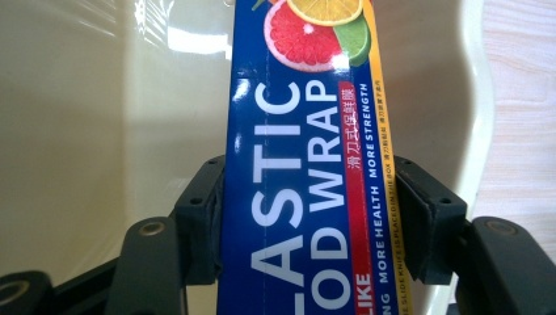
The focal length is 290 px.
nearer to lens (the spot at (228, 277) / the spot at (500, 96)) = The spot at (228, 277)
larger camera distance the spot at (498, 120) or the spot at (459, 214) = The spot at (498, 120)
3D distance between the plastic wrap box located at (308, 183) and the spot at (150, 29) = 18.1 centimeters
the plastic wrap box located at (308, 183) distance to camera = 8.3 centimeters
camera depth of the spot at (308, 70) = 9.2 centimeters
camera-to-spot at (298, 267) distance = 7.7 centimeters
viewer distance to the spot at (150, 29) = 19.9 centimeters
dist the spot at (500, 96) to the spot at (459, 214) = 27.6 centimeters
